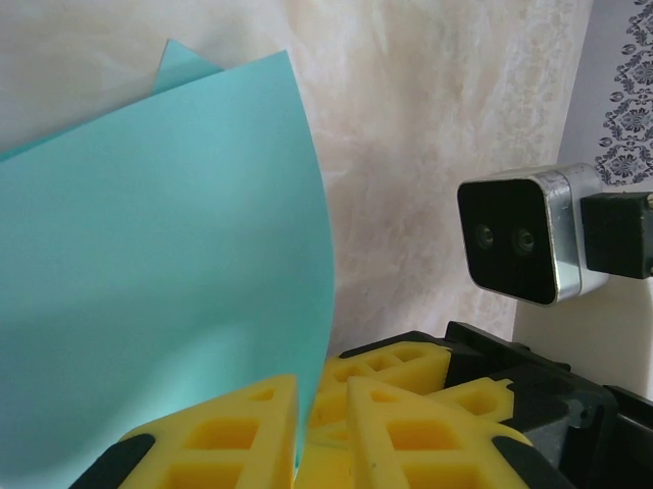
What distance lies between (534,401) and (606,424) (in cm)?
2.0

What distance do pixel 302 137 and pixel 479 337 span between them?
0.090m

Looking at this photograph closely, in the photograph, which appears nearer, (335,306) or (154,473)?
(154,473)

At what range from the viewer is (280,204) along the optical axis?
12.3 cm

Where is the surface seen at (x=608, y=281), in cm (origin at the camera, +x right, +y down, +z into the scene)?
(8.5, 1.0, 11.6)

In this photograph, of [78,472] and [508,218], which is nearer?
[78,472]

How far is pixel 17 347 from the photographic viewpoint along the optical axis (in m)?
0.075

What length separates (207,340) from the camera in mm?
113

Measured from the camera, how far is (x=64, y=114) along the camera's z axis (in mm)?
74

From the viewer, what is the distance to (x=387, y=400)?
78 millimetres

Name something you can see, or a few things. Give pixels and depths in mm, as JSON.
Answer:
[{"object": "sheet", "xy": [154, 255], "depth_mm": 94}]

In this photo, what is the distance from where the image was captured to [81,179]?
0.078m

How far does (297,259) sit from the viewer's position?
5.37 inches

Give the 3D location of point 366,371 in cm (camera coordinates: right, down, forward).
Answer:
(1.5, 3.8, 12.5)

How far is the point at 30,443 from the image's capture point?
81 millimetres

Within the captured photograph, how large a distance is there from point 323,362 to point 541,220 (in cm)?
8.0

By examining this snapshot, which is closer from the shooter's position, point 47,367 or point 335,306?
point 47,367
